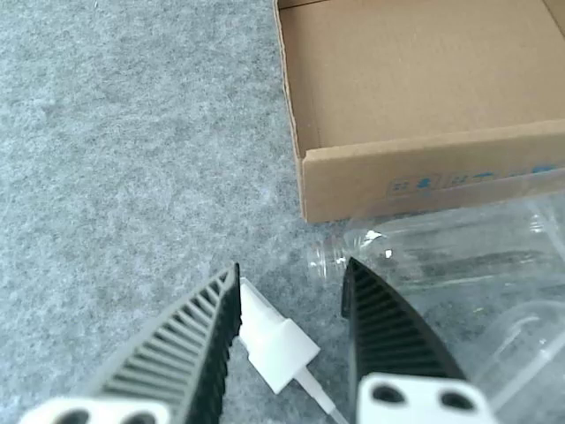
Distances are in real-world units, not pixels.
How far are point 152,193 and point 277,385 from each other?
0.362ft

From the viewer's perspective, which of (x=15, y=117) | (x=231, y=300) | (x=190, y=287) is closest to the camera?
(x=231, y=300)

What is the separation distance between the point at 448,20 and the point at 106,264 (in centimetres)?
22.2

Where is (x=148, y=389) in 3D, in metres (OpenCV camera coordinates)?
(-0.025, 0.033, 0.077)

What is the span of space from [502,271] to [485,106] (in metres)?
0.085

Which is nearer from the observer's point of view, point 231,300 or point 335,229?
point 231,300

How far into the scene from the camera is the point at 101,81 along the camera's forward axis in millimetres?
231

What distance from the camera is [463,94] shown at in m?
0.205

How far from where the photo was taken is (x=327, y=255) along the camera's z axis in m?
0.182

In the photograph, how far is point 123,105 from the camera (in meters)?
0.223

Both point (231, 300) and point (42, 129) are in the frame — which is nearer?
point (231, 300)

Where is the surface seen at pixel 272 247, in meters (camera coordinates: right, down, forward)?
(-0.004, 0.015, 0.186)

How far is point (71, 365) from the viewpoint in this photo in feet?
0.585

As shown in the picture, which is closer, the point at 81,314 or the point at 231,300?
the point at 231,300

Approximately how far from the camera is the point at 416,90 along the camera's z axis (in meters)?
0.208

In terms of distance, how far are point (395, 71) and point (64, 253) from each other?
0.637ft

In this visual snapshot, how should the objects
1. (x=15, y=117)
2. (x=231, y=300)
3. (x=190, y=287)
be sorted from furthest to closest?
(x=15, y=117) > (x=190, y=287) > (x=231, y=300)

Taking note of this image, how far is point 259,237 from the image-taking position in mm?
188

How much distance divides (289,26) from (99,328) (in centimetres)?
18.9

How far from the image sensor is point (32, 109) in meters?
0.235

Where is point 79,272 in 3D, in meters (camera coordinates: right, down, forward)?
(-0.097, 0.028, 0.193)

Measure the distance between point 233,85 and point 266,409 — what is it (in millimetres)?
162

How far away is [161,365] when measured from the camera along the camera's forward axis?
82mm
